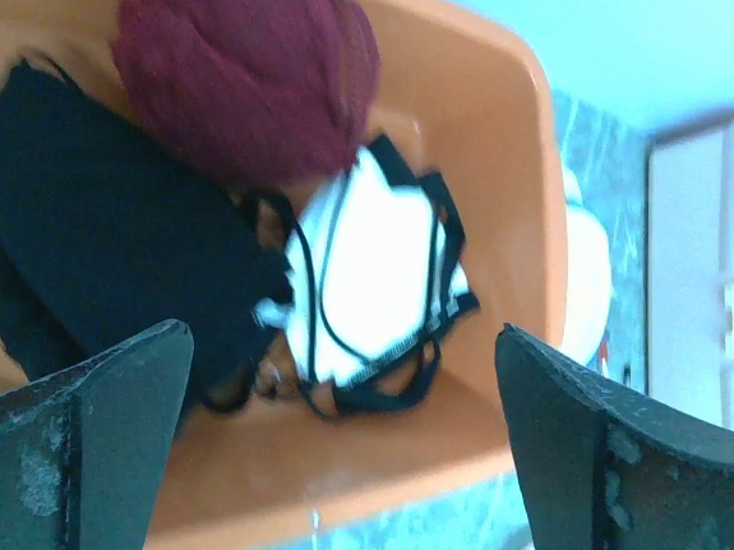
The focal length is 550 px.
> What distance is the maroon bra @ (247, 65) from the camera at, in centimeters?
24.9 centimeters
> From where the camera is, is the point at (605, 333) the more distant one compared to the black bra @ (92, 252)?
yes
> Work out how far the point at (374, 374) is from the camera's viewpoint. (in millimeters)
359 millimeters
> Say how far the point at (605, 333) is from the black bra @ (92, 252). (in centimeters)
52.0 centimeters
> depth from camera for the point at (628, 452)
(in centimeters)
7.5 centimeters
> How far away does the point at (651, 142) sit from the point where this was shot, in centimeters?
65.4 centimeters
